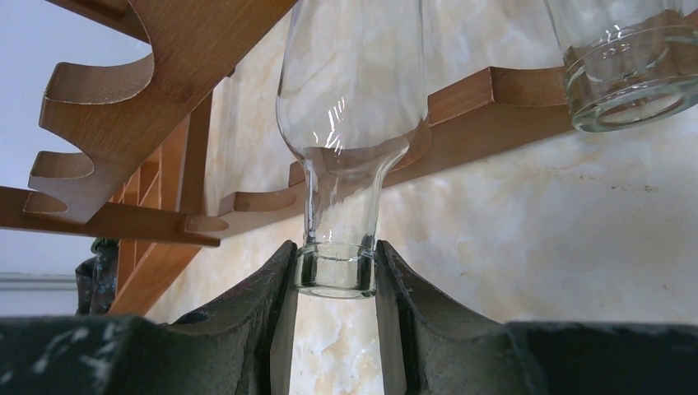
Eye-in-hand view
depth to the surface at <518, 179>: 5.9 inches
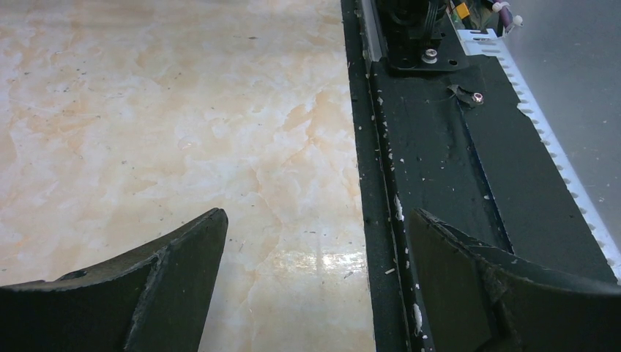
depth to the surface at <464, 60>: 10.6 inches
